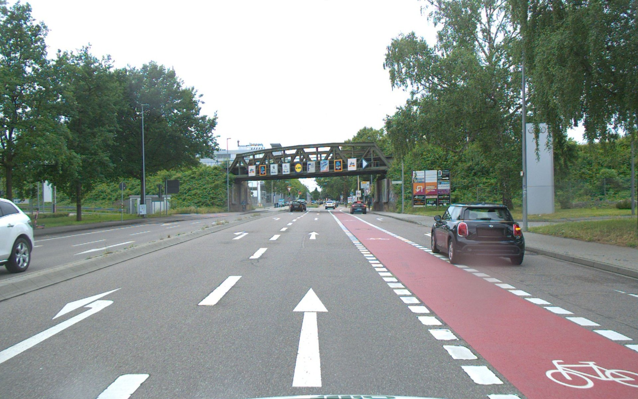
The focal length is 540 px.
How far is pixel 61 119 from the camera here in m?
43.7

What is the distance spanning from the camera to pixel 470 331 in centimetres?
626

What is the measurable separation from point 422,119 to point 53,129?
2461cm

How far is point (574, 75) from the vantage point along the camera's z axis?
54.6ft

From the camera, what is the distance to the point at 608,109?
60.3 ft

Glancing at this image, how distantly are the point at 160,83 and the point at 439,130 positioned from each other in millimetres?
28427

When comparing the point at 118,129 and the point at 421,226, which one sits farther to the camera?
the point at 118,129

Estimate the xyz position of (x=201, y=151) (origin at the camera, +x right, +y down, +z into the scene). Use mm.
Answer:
(-12499, -4306, 54500)

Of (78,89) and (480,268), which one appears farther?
(78,89)

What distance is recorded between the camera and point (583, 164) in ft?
167

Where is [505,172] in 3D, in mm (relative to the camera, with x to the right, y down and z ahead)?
(12444, -1570, 36767)

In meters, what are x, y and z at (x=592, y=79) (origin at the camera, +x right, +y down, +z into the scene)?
(8.85, -3.68, 17.72)

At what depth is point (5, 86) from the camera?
107 ft

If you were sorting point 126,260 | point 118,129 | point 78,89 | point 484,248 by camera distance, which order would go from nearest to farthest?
1. point 484,248
2. point 126,260
3. point 78,89
4. point 118,129

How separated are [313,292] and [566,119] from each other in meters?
11.3

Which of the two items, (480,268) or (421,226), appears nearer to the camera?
(480,268)

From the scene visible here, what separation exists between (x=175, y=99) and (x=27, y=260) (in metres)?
45.6

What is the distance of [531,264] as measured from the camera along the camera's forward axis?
1221 centimetres

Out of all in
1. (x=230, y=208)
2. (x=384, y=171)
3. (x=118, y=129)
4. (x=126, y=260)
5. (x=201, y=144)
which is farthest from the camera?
(x=230, y=208)

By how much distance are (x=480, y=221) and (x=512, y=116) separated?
2622cm

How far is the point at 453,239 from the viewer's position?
1232 cm

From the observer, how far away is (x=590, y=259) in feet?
42.3

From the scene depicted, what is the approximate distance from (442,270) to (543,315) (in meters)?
4.51
